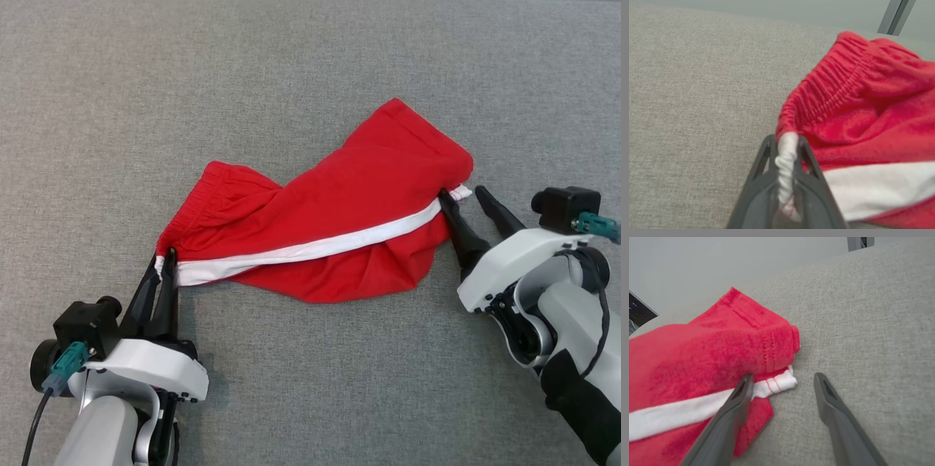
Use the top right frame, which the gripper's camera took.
<question>How far off is point [894, 22] from whoever took this picture?
A: 63 cm
B: 265 cm
C: 544 cm
D: 129 cm</question>
<answer>A</answer>
<question>How much distance lies between the gathered waistband seen at [831, 79] and point [894, 22], point to point?
A: 15 cm
B: 62 cm
C: 31 cm</question>
<answer>B</answer>
<question>Looking at this photo, what's the depth of the gathered waistband seen at [831, 79]?
A: 3 cm
B: 12 cm
C: 5 cm
D: 1 cm</question>
<answer>B</answer>
<question>Point [659, 41] and point [913, 83]: which of them is farther from the lens?
A: point [659, 41]
B: point [913, 83]</question>
<answer>A</answer>
